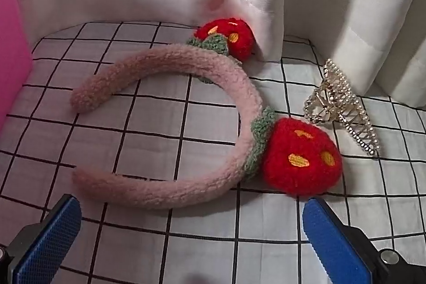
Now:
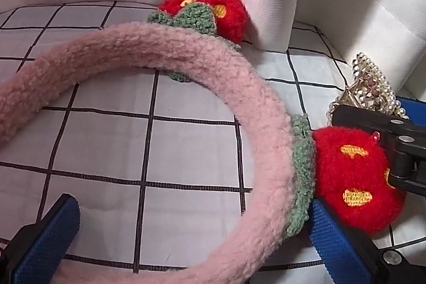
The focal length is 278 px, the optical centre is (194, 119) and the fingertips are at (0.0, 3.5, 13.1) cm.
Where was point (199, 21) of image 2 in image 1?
[217, 45]
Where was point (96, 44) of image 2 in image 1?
[153, 56]
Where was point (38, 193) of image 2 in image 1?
[117, 143]
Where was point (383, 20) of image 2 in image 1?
[350, 37]
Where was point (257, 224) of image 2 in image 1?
[229, 159]
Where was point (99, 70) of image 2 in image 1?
[154, 72]
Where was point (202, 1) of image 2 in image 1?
[221, 31]
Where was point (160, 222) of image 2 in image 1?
[189, 159]
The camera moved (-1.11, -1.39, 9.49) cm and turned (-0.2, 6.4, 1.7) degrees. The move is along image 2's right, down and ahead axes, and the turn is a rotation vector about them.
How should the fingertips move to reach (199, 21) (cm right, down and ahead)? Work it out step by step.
Match in image 1: (217, 45)
Lens distortion: small
With the camera's turn undone = (217, 45) rotated by (0.2, -6.4, -1.7) degrees = (184, 44)
Parallax in y = 44 - 21 = 23 px
Pixels from centre = 44 - 119 = -75 px
Depth = (focal length × move down - pixels from centre × move ahead) / parallax = (278 × (-1.39) - (-75) × 9.49) / 23 = (-386.42 - (-711.75)) / 23 = 325.33 / 23 = 14.1 cm
Right of the camera ≈ 0.3 cm
Down from the camera ≈ -5.2 cm
From the fingertips = (right, down, depth) - fingertips = (0.3, -5.2, 14.1) - (0.0, 3.5, 13.1) = (0.3, -8.7, 1.0) cm
Between the fingers? no
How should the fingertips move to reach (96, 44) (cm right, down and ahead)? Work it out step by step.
Match in image 1: (153, 56)
Lens distortion: too large to triangulate
Depth by eye ≈ 14.3 cm
Right of the camera ≈ -5.4 cm
Down from the camera ≈ -4.1 cm
From the fingertips = (right, down, depth) - fingertips = (-5.4, -4.1, 14.3) - (0.0, 3.5, 13.1) = (-5.4, -7.6, 1.2) cm
Between the fingers? no
